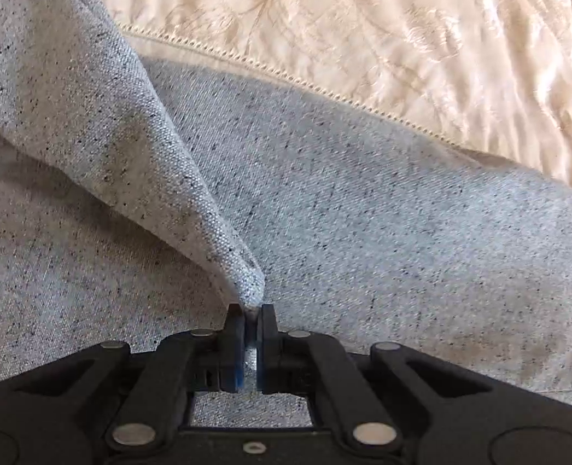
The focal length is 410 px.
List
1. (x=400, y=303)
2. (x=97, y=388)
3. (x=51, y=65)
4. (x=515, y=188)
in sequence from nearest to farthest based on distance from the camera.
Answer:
(x=97, y=388) → (x=51, y=65) → (x=400, y=303) → (x=515, y=188)

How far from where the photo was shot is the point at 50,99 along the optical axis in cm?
15.2

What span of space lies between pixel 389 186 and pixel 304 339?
0.12 metres

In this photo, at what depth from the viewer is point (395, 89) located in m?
0.24

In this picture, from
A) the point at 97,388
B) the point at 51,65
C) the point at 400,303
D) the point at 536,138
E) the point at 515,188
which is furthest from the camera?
the point at 536,138

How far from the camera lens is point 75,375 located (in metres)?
0.08

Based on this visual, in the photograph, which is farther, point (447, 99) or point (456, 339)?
point (447, 99)

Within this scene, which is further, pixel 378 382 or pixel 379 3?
pixel 379 3

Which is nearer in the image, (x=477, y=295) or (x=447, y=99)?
(x=477, y=295)

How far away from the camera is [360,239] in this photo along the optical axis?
0.655 ft

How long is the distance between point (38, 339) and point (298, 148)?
0.16 m

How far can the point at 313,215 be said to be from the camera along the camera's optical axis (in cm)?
19.6

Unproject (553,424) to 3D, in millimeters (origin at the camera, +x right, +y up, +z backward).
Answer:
(49, -35, -56)

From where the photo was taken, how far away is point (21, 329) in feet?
0.51

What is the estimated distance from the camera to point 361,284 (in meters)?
0.20

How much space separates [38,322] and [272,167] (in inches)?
5.31

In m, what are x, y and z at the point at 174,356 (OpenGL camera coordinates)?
(-0.025, -0.029, -0.088)

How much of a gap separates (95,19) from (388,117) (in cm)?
17.3

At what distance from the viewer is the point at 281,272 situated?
189 mm

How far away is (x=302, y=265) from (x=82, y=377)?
13.0cm

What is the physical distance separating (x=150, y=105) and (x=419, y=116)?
16.7cm

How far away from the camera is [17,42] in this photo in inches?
5.70

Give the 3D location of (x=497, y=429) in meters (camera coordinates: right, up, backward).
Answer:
(0.037, -0.034, -0.058)
